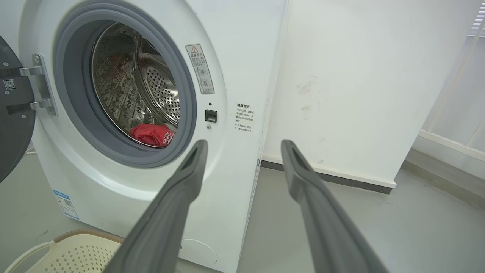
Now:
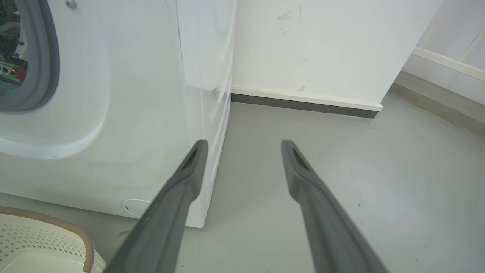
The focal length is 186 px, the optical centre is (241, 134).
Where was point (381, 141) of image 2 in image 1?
[397, 216]
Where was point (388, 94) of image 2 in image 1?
[404, 172]
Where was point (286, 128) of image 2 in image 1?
hidden
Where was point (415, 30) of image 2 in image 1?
[414, 123]
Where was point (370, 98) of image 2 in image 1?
[383, 175]
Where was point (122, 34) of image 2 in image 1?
[234, 144]
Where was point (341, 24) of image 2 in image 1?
[352, 116]
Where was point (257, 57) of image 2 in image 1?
[284, 135]
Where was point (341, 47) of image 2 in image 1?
[352, 133]
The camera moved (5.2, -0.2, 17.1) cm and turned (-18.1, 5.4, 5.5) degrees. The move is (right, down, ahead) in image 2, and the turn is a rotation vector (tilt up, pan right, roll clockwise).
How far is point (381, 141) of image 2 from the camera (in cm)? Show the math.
Match in image 1: (397, 216)
Lens distortion: too large to triangulate
Depth by eye ≈ 77.7 cm
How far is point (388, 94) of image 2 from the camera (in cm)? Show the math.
Match in image 1: (404, 172)
Lens distortion: too large to triangulate
Depth by eye ≈ 108.7 cm
